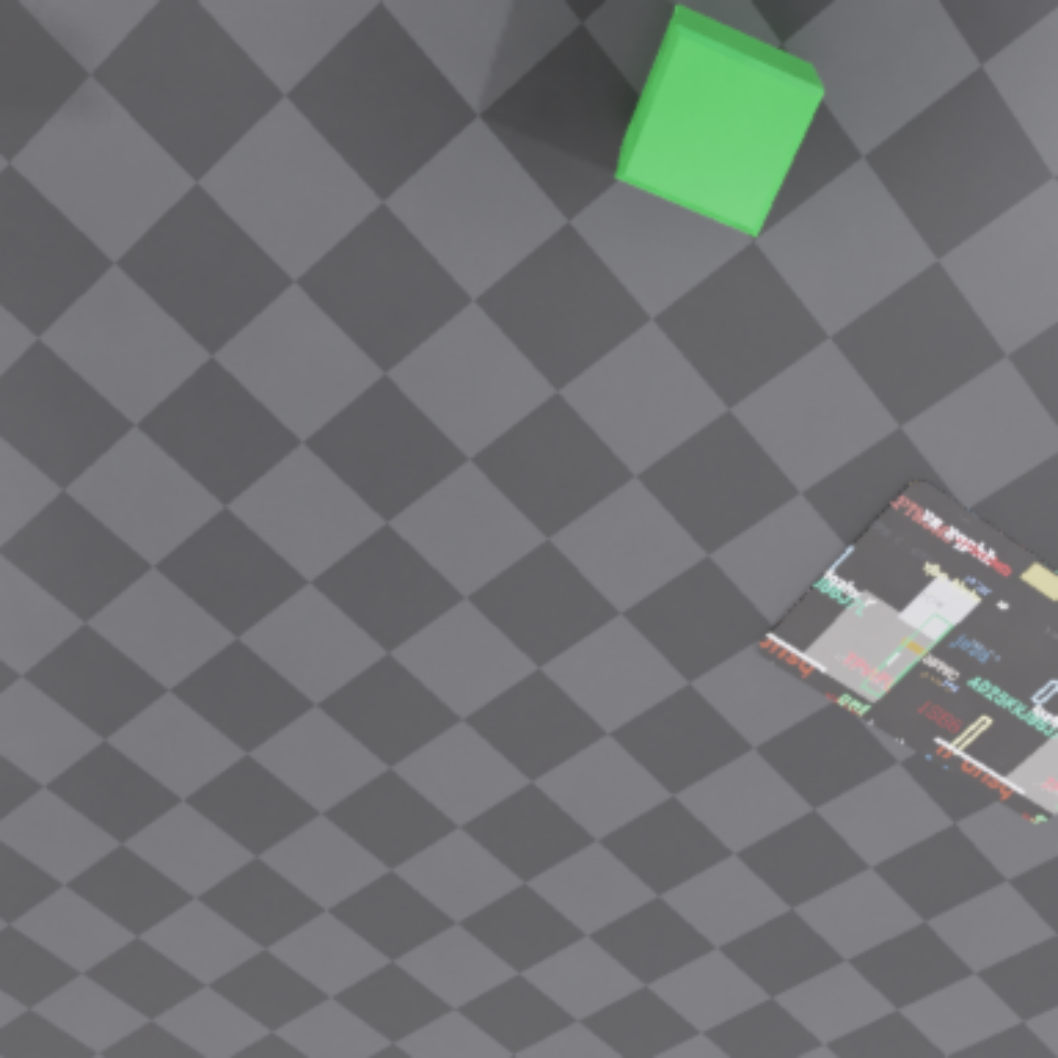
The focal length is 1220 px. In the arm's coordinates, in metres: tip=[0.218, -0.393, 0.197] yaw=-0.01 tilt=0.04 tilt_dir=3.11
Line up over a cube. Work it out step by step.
Cube: at (717, 122)
Where the gripper would land: (619, 239)
Error right in the image ≈ 0.017 m
Error up in the image ≈ 0.026 m
Image right, in the arm's axes = (cos(yaw), sin(yaw)) = (cos(-0.01), sin(-0.01)) = (1.000, -0.010)
Image up, in the arm's axes = (-sin(yaw), cos(yaw)) = (0.010, 1.000)
Move = error right · image right + error up · image up = 0.017 · (1.000, -0.010) + 0.026 · (0.010, 1.000) = (0.017, 0.026) m
Target = tip + move = (0.218, -0.393) + (0.017, 0.026) = (0.235, -0.367) m
Distance to move = √(0.017² + 0.026²) = 0.031 m
Lined up before the move (within 0.02 m)? 0.031 ≥ 0.02, so no
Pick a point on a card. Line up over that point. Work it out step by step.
Card: at (971, 654)
Where the gripper would land: (619, 239)
Error right in the image ≈ 0.073 m
Error up in the image ≈ -0.092 m
Image right, in the arm's axes = (cos(yaw), sin(yaw)) = (cos(-0.01), sin(-0.01)) = (1.000, -0.010)
Image up, in the arm's axes = (-sin(yaw), cos(yaw)) = (0.010, 1.000)
Move = error right · image right + error up · image up = 0.073 · (1.000, -0.010) + (-0.092) · (0.010, 1.000) = (0.072, -0.093) m
Target = tip + move = (0.218, -0.393) + (0.072, -0.093) = (0.290, -0.486) m
Distance to move = √(0.072² + (-0.093)²) = 0.118 m
Lined up before the move (within 0.02 m)? 0.118 ≥ 0.02, so no
